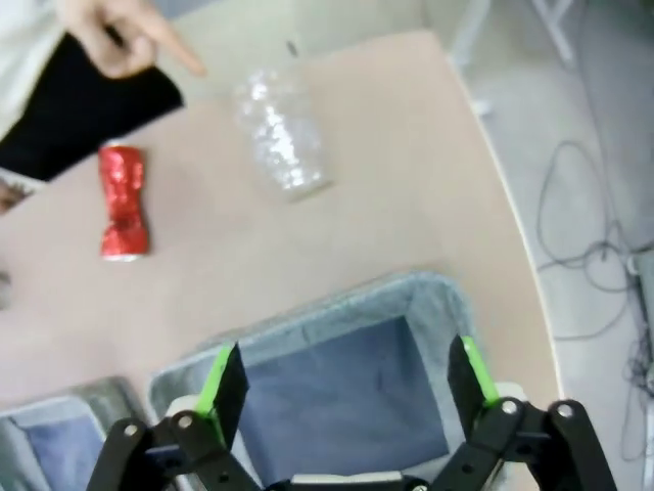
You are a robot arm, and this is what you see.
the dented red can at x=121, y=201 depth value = 0.355 metres.
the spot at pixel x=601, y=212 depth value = 1.189 metres.
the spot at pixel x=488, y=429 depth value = 0.083 metres.
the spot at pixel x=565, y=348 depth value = 1.174 metres.
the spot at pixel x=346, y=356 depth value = 0.358 metres.
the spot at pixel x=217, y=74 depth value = 1.369 metres.
